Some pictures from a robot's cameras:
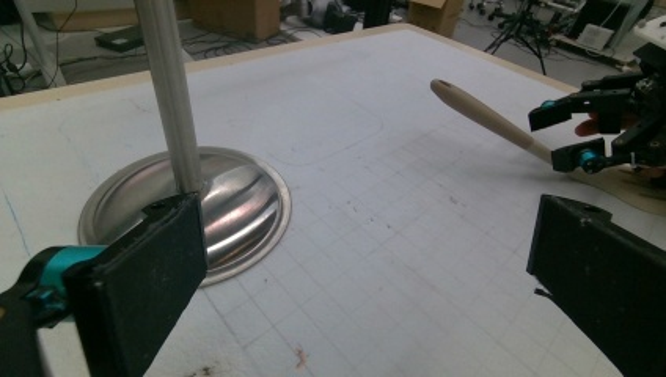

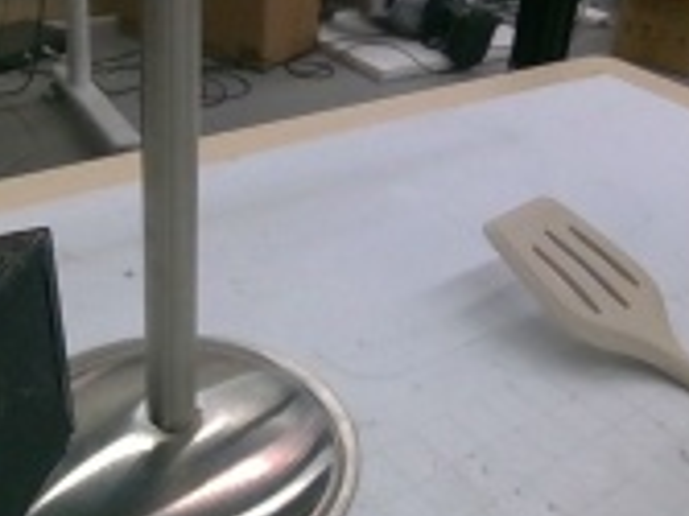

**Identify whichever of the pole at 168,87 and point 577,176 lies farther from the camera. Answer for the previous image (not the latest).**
Farther: point 577,176

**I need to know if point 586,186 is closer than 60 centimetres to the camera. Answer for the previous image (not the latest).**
Yes.

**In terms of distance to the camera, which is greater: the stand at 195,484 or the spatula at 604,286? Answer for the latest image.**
I'd go with the spatula.

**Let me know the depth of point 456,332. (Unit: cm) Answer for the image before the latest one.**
Somewhere near 21.0 centimetres.

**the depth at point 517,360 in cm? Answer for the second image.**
Point 517,360 sits about 43.2 centimetres away.

